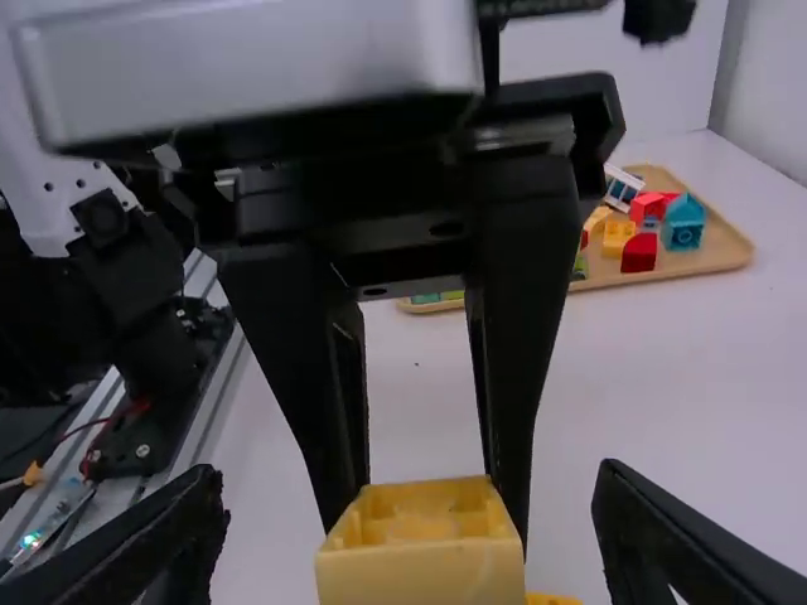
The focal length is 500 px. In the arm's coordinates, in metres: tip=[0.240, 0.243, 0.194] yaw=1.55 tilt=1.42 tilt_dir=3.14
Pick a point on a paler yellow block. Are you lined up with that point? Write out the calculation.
Paler yellow block: at (426, 542)
Going straight down, the gripper lands at: (411, 501)
Error right in the image ≈ 0.004 m
Error up in the image ≈ -0.017 m
Image right, in the arm's axes = (cos(yaw), sin(yaw)) = (cos(1.55), sin(1.55)) = (0.021, 1.000)
Image up, in the arm's axes = (-sin(yaw), cos(yaw)) = (-1.000, 0.021)
Move = error right × image right + error up × image up = 0.004 × (0.021, 1.000) + (-0.017) × (-1.000, 0.021) = (0.017, 0.004) m
New position = tip + move = (0.240, 0.243) + (0.017, 0.004) = (0.257, 0.247) m
Length of the move = √(0.017² + 0.004²) = 0.017 m
Lined up (within 0.02 m)? 0.017 < 0.02, so yes
